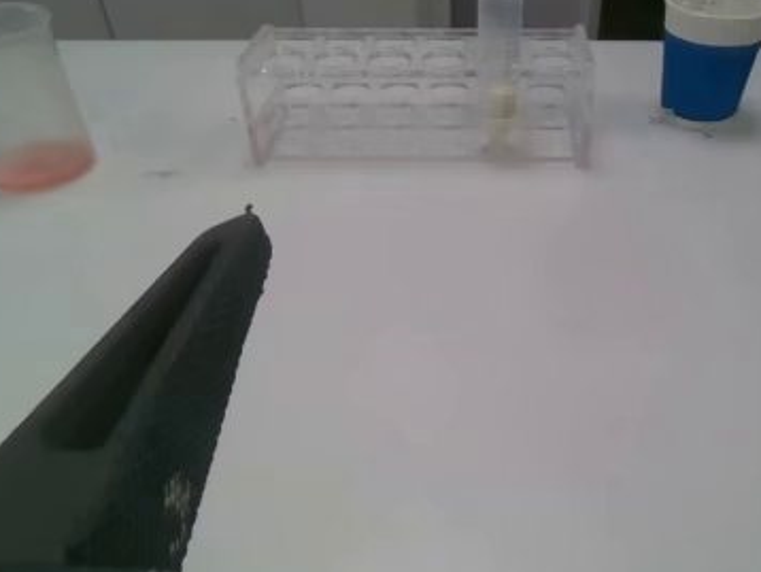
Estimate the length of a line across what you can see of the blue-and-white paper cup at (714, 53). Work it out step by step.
Actual size ≈ 6.4 cm
Endpoints: (663, 51), (754, 56)
Size in pixels = √((754 − 663)² + (56 − 51)²) = 91 px
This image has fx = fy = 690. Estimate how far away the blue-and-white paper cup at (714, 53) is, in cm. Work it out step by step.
Distance = focal length × actual size / size in pixels = 690 × 6.4 / 91 = 48.5 cm
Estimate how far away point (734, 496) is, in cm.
28.1
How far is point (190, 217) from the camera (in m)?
0.44
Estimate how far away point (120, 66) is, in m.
0.63
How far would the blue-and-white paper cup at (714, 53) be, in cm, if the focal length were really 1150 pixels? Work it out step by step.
Distance = focal length × actual size / size in pixels = 1150 × 6.4 / 91 = 80.9 cm
